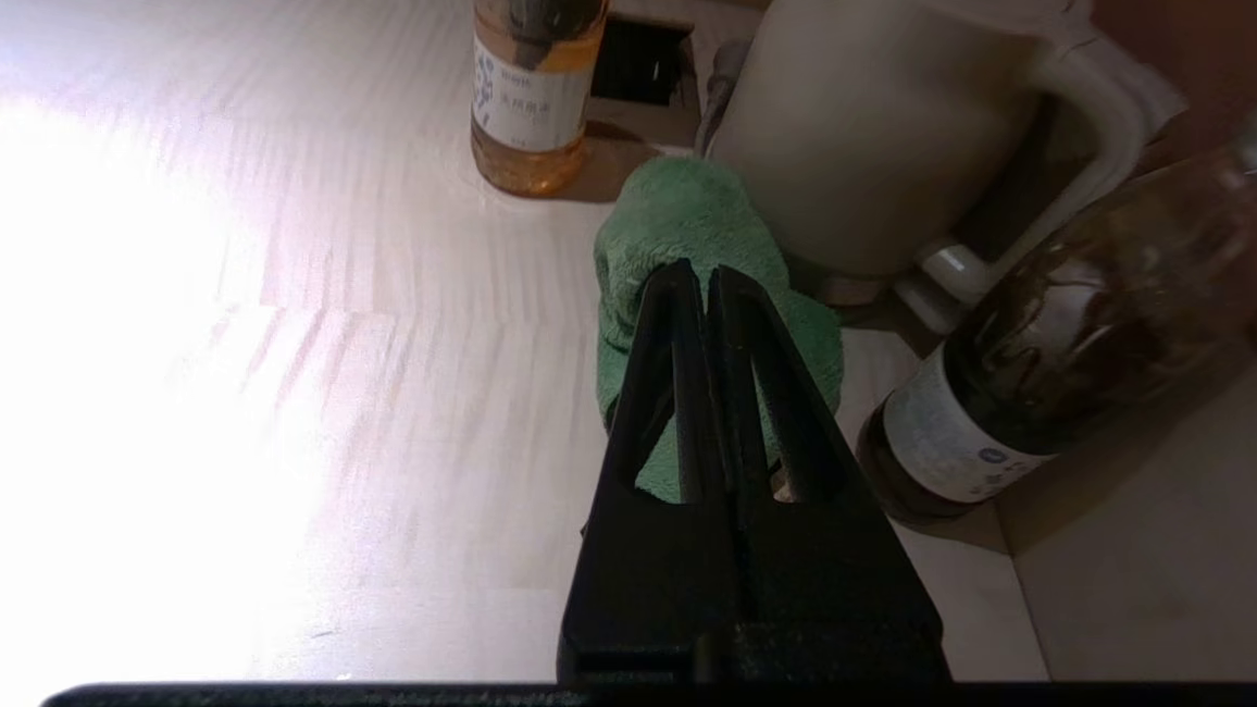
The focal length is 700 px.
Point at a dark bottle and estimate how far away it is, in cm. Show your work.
Position in the image: (1117, 308)
Endpoints: (1067, 224), (1174, 382)
Size in the image = √((1174 − 1067)² + (382 − 224)²) = 191 px
True size ≈ 6.2 cm
Distance = focal length × true size / size in the image = 700 × 6.2 / 191 = 22.7 cm
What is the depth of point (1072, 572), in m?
0.307
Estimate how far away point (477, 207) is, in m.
0.400
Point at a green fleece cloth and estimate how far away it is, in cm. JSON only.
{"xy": [682, 215], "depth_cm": 31.4}
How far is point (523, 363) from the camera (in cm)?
35.2
